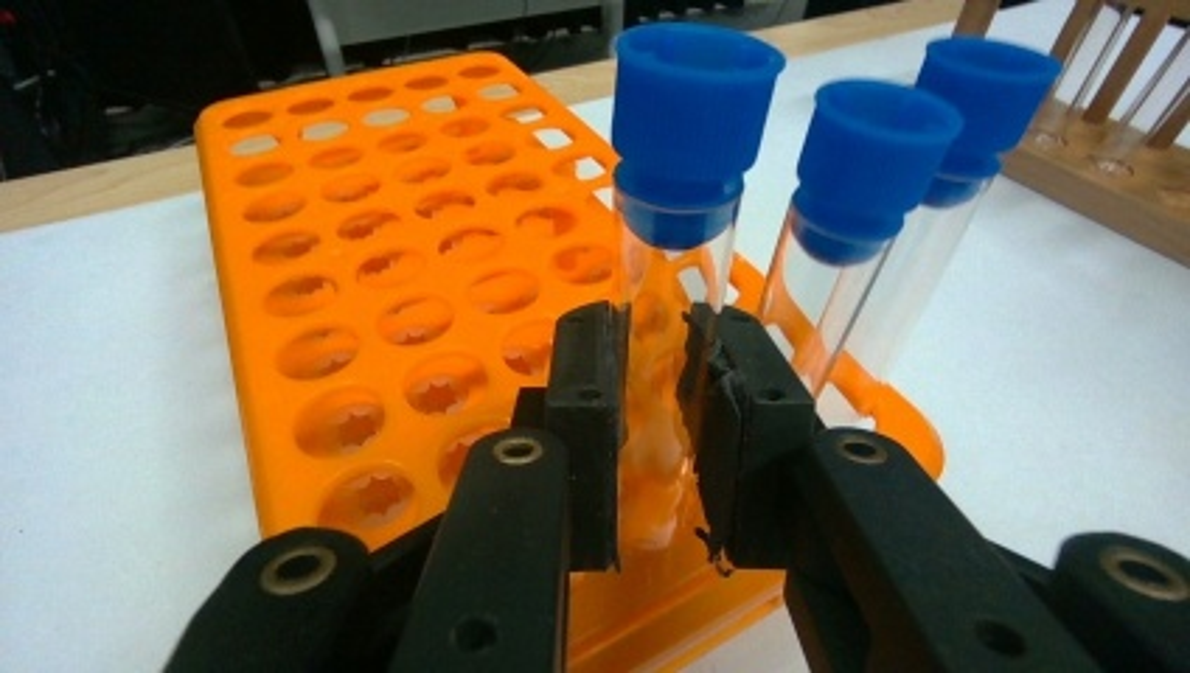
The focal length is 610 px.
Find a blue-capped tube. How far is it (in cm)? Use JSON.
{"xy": [882, 133], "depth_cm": 6.7}
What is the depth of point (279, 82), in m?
1.84
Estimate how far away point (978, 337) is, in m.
0.21
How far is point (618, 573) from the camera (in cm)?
8.9
